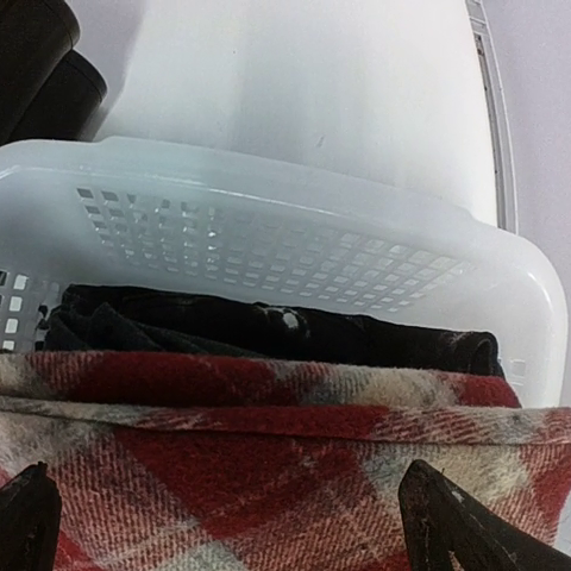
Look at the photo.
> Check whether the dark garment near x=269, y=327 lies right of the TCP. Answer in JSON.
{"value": true}
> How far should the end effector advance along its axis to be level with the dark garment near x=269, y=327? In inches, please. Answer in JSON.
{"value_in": 4.4}
